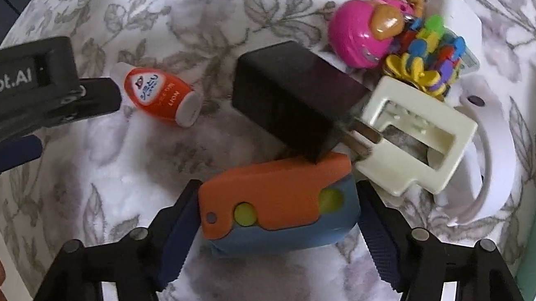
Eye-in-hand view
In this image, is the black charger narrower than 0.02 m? no
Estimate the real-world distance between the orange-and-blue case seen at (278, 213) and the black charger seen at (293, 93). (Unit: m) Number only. 0.047
